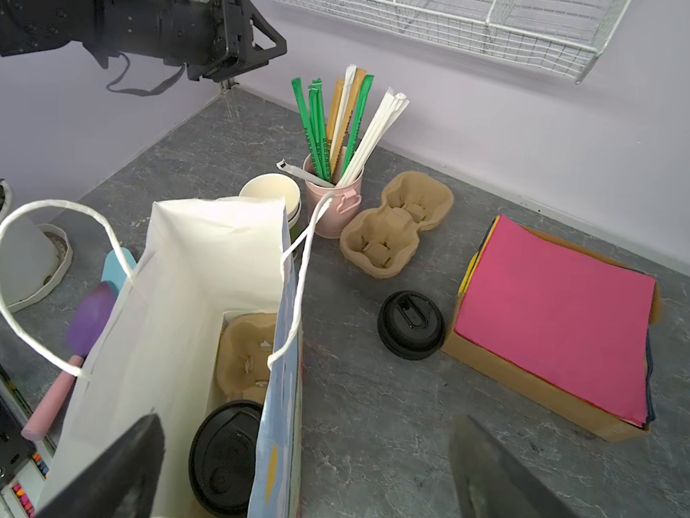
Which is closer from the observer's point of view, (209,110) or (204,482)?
(204,482)

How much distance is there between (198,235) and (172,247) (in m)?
0.025

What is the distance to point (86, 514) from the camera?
0.216ft

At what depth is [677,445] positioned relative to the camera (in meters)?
0.449

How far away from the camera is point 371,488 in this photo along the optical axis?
1.322 feet

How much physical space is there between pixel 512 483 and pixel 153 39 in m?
0.386

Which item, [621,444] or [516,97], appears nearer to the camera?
[621,444]

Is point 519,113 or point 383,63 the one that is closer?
point 519,113

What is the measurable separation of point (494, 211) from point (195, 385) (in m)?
0.547

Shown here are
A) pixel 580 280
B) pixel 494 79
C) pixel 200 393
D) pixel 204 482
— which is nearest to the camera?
pixel 204 482

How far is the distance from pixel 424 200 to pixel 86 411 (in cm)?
53.9

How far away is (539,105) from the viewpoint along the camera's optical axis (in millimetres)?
558

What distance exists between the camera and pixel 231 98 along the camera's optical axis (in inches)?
31.95

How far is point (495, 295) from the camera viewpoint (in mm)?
488

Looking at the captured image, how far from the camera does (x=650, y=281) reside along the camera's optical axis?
0.496 metres

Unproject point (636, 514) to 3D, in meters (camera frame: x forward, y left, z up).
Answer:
(0.411, -0.303, -0.252)

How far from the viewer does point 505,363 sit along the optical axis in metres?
0.441

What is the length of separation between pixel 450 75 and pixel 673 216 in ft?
1.283

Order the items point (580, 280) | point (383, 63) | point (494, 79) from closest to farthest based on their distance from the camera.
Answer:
point (580, 280) → point (494, 79) → point (383, 63)

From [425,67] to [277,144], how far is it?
0.323 metres

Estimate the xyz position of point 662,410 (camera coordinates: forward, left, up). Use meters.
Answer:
(0.469, -0.379, -0.171)

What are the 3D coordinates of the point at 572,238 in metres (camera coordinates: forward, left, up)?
(0.600, -0.364, 0.033)

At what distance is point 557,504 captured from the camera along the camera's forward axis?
70mm
